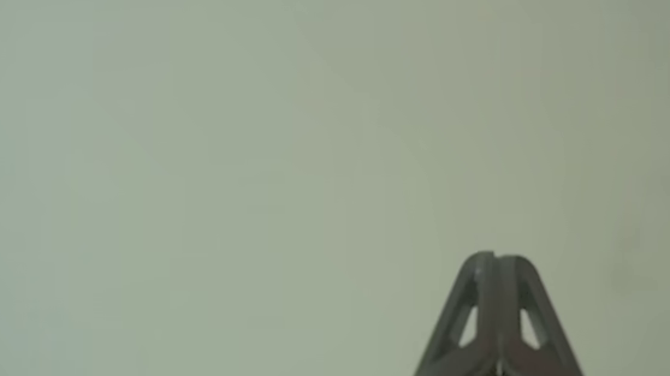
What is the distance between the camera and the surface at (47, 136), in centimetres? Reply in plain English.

Looks like 80.1 cm.

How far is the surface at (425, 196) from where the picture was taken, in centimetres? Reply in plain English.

76.5 cm or so.

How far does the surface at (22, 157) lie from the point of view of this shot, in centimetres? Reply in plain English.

Somewhere near 81.7 cm.

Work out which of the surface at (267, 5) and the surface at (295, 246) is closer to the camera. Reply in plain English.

That would be the surface at (267, 5).

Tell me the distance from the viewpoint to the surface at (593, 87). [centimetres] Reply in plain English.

The camera is 67.4 cm from the surface at (593, 87).

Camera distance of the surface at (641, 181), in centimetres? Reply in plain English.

Roughly 70.9 cm from the viewpoint.

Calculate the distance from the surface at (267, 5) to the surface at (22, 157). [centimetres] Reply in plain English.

roughly 36.3 cm

